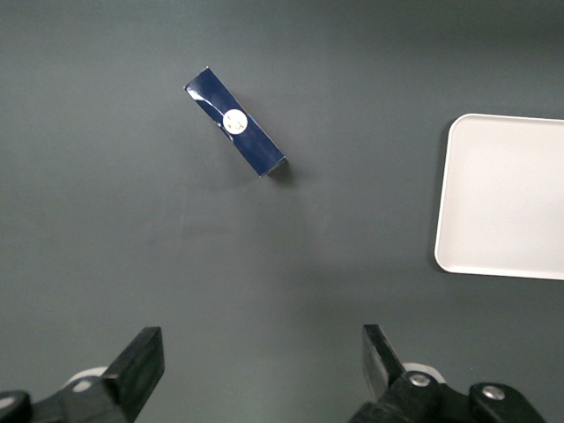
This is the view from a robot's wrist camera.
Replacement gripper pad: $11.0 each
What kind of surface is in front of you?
It is a plain, dark grey flat surface.
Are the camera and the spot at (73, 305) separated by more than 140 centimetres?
No
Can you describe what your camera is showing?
A small dark blue box with a white circle on it and a pale, rounded-corner tray sit on a grey surface, with black gripper parts along the bottom edge.
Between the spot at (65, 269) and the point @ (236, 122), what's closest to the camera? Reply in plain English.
That's the point @ (236, 122).
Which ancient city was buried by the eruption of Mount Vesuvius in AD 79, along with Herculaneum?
Pompeii
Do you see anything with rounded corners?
Yes, the pale item on the right has rounded corners.
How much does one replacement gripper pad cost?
One replacement gripper pad costs $11.0.
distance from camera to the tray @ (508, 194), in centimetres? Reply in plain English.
Somewhere near 57.4 centimetres.
